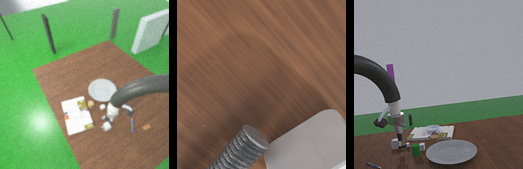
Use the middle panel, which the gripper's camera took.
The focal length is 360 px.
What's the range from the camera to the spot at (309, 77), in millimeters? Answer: 174 mm.
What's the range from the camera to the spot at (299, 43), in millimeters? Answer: 167 mm.
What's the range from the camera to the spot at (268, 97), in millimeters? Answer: 175 mm.
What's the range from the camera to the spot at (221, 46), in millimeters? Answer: 162 mm.
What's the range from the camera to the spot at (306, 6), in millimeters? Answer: 162 mm.
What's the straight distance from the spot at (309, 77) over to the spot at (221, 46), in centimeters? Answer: Straight line: 4.4 cm.
